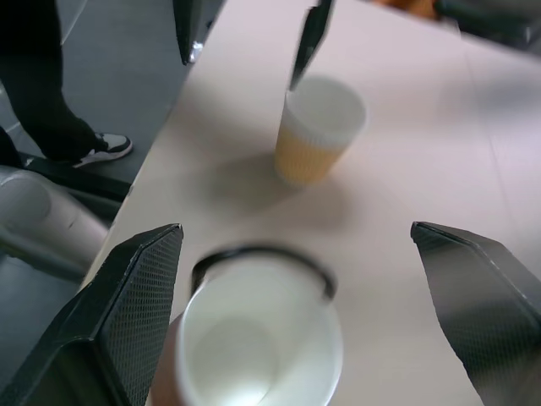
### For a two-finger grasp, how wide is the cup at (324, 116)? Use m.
0.062

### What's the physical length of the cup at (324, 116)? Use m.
0.097

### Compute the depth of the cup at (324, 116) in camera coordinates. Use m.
0.278

